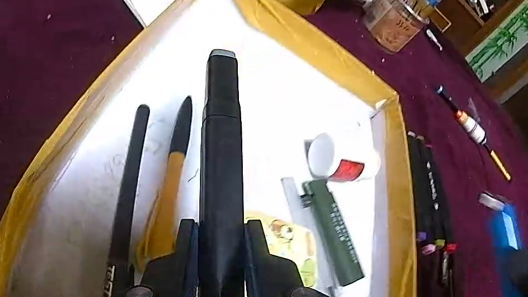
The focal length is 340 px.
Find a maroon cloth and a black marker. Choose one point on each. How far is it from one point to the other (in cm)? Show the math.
Maroon cloth: at (474, 202), depth: about 37.7 cm
Black marker: at (221, 202), depth: about 11.4 cm
Gap in the image plane: about 36.8 cm
Depth gap = 37.7 - 11.4 = 26.3 cm
Straight-line distance = sqrt(gap in the image plane^2 + depth gap^2) = sqrt(36.8^2 + 26.3^2) = 45.2 cm
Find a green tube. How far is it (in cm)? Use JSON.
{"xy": [333, 230], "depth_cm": 21.8}
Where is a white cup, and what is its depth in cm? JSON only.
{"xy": [341, 160], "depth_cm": 23.3}
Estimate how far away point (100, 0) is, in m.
0.258
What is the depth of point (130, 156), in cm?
18.8
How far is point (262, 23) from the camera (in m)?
0.312
